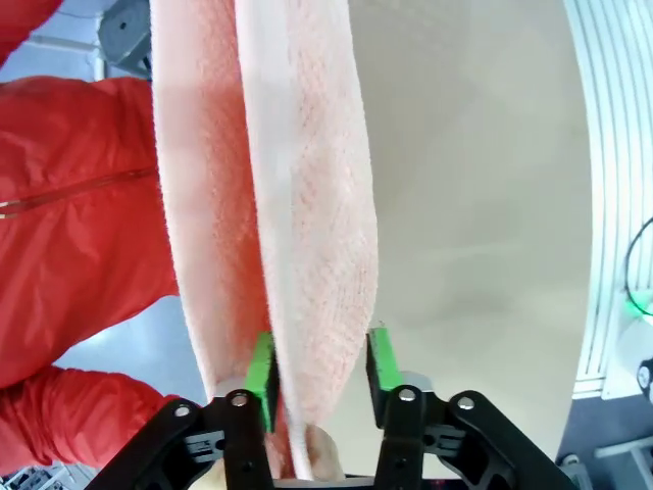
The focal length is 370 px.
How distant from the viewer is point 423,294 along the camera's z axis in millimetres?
510

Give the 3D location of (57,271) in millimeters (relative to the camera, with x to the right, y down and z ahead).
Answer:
(-308, 23, 348)

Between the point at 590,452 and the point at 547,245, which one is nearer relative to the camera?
the point at 547,245

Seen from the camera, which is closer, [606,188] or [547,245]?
[547,245]

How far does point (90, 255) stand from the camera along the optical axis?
0.390 m

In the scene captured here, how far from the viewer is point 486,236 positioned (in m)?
0.467

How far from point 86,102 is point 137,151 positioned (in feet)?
0.338

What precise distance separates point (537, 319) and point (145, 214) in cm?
57.8

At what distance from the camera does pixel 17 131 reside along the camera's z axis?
0.955ft

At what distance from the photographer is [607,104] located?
1.555 feet

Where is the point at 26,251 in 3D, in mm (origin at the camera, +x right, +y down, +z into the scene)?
(-324, 1, 308)

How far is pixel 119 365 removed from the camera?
81.51 inches

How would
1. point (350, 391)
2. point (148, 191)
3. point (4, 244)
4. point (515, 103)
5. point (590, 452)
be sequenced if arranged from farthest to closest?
point (590, 452), point (350, 391), point (148, 191), point (515, 103), point (4, 244)

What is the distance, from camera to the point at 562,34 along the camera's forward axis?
364 millimetres

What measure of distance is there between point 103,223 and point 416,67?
448 millimetres

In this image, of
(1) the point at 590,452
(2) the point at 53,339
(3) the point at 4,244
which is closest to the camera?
(3) the point at 4,244

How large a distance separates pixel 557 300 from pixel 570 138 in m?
0.227

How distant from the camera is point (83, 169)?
378 mm

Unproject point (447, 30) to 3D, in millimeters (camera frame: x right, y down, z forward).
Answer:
(161, -291, 411)

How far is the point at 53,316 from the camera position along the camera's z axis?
1.143 ft

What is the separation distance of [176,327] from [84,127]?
5.321ft

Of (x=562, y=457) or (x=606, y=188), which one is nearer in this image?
(x=606, y=188)

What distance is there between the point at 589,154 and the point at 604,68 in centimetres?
24.0
